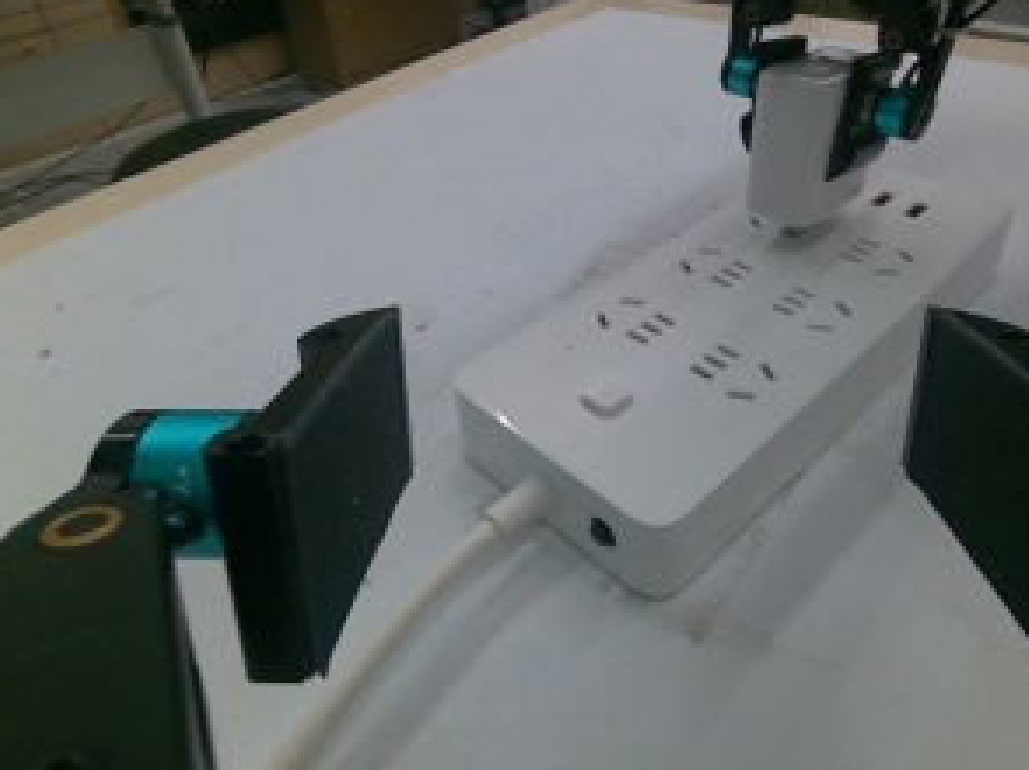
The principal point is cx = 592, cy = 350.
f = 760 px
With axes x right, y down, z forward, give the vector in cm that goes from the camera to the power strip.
(2.1, 1.3, 21.6)
